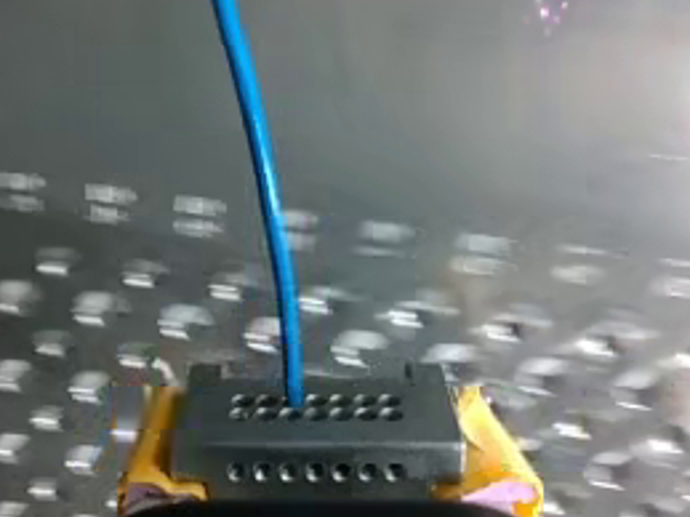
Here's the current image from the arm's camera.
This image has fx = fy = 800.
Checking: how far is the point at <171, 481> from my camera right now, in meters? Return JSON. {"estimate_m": 0.108}
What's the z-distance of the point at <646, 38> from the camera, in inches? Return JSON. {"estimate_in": 6.0}
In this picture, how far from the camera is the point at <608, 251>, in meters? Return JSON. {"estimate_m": 0.165}
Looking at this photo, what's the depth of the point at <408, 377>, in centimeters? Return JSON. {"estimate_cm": 12.2}
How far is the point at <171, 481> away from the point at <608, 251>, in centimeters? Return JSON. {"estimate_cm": 10.1}
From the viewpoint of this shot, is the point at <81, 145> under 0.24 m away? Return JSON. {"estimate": true}
